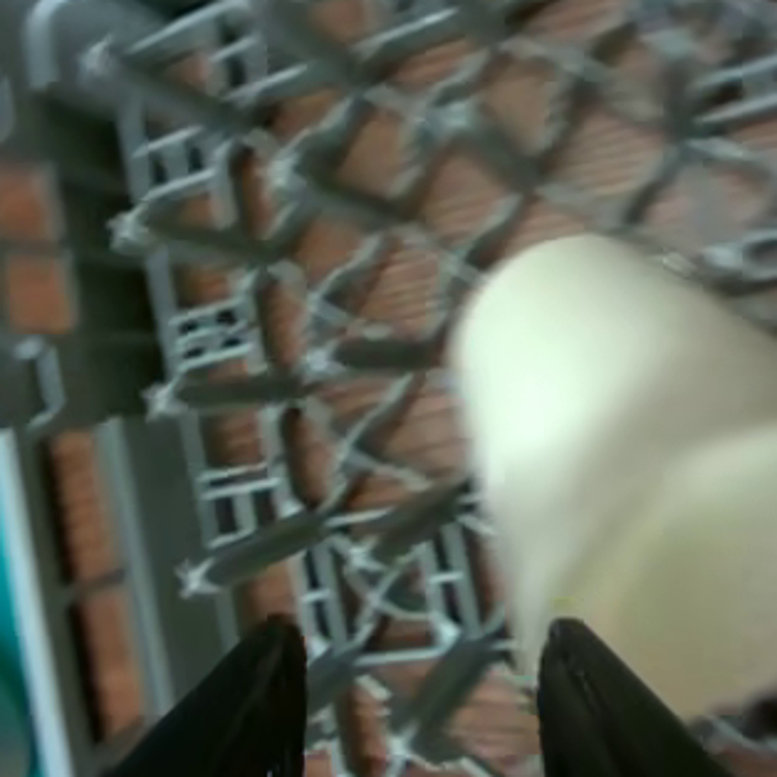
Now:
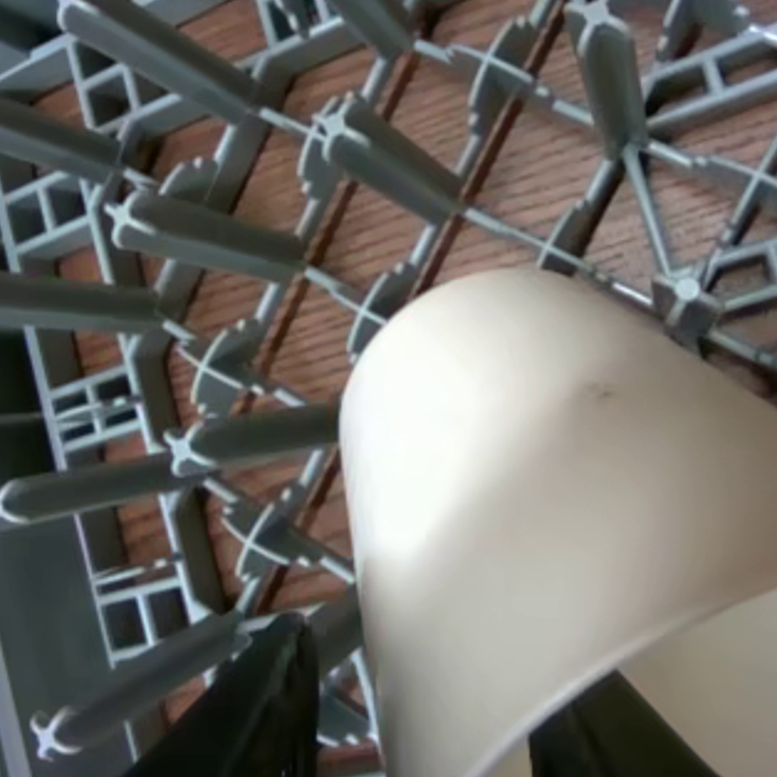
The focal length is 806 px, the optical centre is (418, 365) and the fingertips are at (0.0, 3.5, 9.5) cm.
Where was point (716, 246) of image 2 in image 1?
[750, 227]
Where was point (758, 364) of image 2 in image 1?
out of view
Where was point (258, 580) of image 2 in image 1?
[346, 483]
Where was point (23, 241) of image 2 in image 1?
[157, 186]
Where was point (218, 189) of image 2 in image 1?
[335, 152]
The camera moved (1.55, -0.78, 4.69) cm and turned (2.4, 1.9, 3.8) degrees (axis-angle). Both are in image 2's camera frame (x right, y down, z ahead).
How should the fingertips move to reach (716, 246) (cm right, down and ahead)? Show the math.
In image 1: (750, 227)
Lens distortion: small
With the camera's turn undone = (750, 227) rotated by (-2.4, -1.9, -3.8) degrees = (709, 243)
Parallax in x = 709 − 716 = -7 px, too small to triangulate
Depth by eye ≈ 20.9 cm
Right of the camera = (x − centre x) × depth / focal length = (716 − 418) × 20.9 / 806 = 7.7 cm
Down from the camera = (y − centre y) × depth / focal length = (246 − 365) × 20.9 / 806 = -3.1 cm
From the fingertips = (right, down, depth) − fingertips = (7.7, -3.1, 20.9) − (0.0, 3.5, 9.5) = (7.7, -6.6, 11.4) cm
Between the fingers? no
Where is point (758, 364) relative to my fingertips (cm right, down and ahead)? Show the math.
In image 1: out of view, so can't triangulate
Depth by eye ≈ 20.6 cm
Right of the camera = (x − centre x) × depth / focal length = (758 − 418) × 20.6 / 806 = 8.7 cm
Down from the camera = (y − centre y) × depth / focal length = (364 − 365) × 20.6 / 806 = 0.0 cm
From the fingertips = (right, down, depth) − fingertips = (8.7, 0.0, 20.6) − (0.0, 3.5, 9.5) = (8.7, -3.5, 11.1) cm
Between the fingers? no
